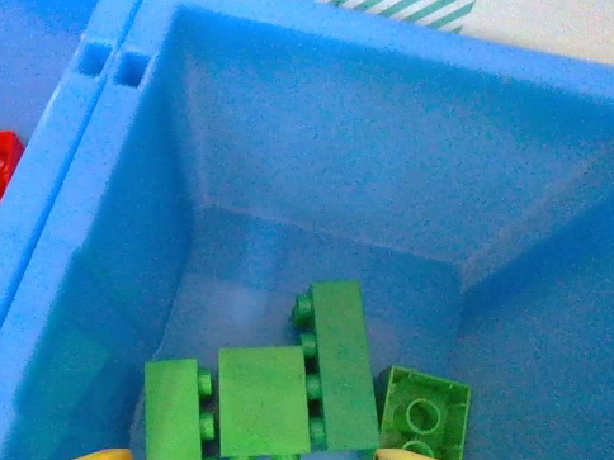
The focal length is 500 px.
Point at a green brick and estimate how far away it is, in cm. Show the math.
Position in the image: (264, 388)
Opposite edges: (261, 347), (265, 455)
Apparent span = √((265 - 261)² + (455 - 347)²) = 108 px
True span ≈ 3.8 cm
Depth = focal length × true span / apparent span = 500 × 3.8 / 108 = 17.6 cm
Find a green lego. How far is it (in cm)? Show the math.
Position in the image: (329, 314)
Opposite edges: (324, 283), (345, 449)
Apparent span = √((345 - 324)² + (449 - 283)²) = 167 px
True span ≈ 6.3 cm
Depth = focal length × true span / apparent span = 500 × 6.3 / 167 = 18.9 cm
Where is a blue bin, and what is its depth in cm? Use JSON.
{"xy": [274, 143], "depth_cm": 18.7}
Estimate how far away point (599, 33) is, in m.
0.218
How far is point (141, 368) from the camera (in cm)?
19.8
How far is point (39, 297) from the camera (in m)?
0.111
